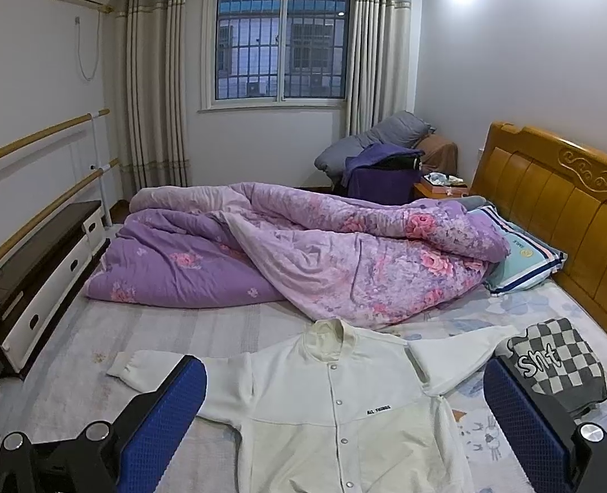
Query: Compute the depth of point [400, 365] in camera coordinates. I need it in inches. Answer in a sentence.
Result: It's roughly 36.5 in from the lens.
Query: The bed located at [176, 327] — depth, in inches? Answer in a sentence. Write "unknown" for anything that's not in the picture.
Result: I'd say 41.8 in.
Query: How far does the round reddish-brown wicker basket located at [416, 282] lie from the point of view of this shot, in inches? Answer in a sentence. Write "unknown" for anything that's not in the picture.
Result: unknown
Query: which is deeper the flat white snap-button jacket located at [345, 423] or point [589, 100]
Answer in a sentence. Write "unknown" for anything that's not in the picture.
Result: My answer is point [589, 100].
